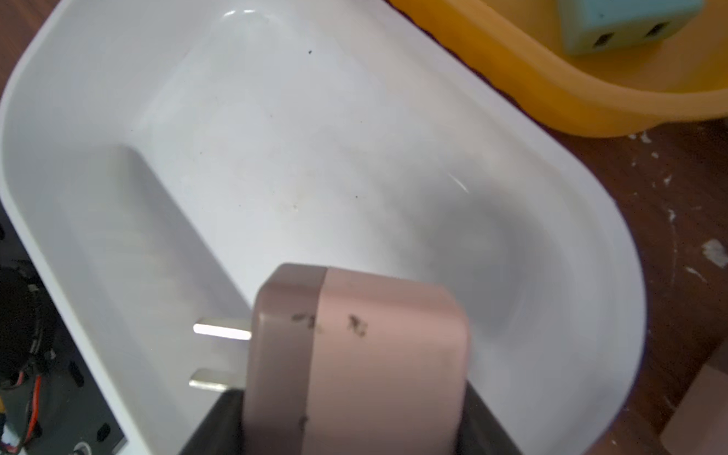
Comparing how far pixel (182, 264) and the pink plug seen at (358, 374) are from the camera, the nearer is the pink plug seen at (358, 374).
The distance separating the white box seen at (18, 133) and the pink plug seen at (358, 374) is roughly 19.0 centimetres.
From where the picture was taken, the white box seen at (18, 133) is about 15.3 centimetres away.
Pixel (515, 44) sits 11.3 centimetres from the camera.
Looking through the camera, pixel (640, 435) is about 15.9 centimetres away.
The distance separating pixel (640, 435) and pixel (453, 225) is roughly 10.1 centimetres.
